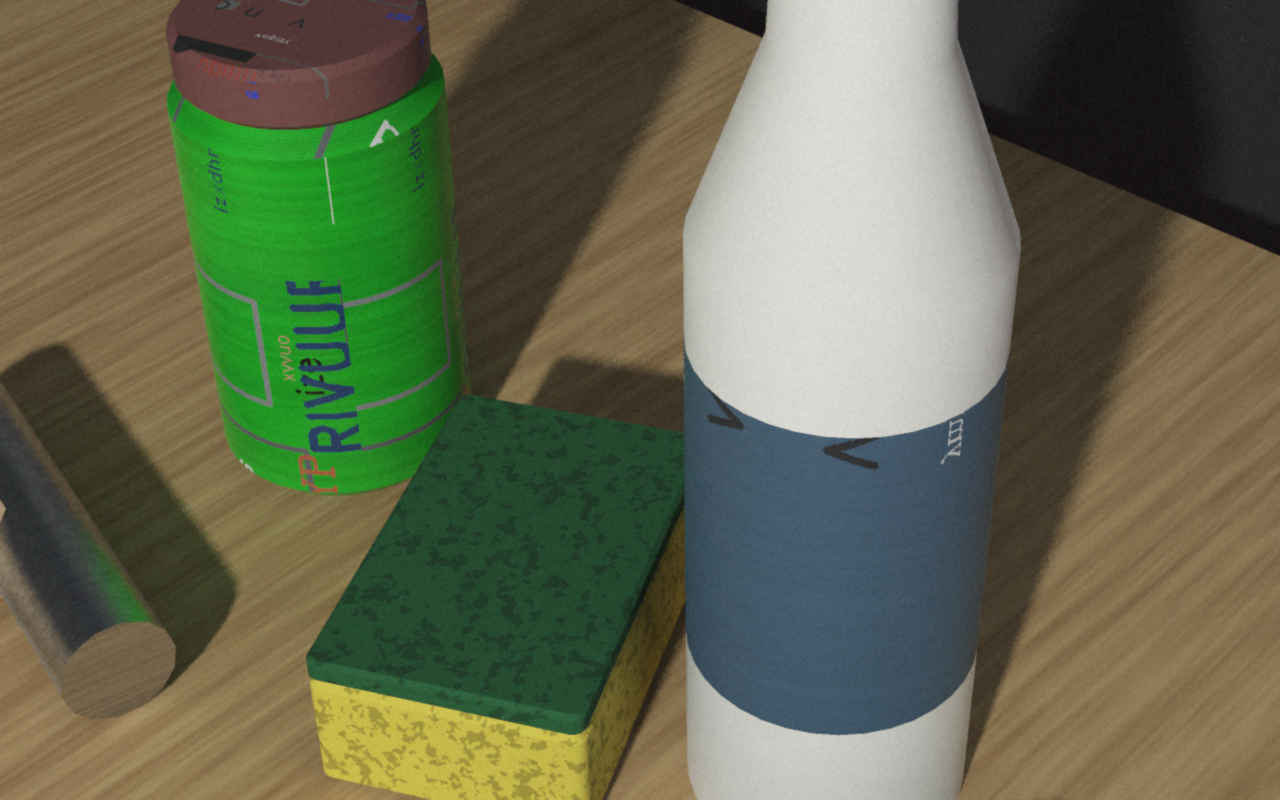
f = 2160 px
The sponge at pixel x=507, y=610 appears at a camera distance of 456 millimetres.
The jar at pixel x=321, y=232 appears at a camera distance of 487 millimetres.
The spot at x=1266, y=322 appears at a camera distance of 593 millimetres.
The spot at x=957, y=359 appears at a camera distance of 372 millimetres.
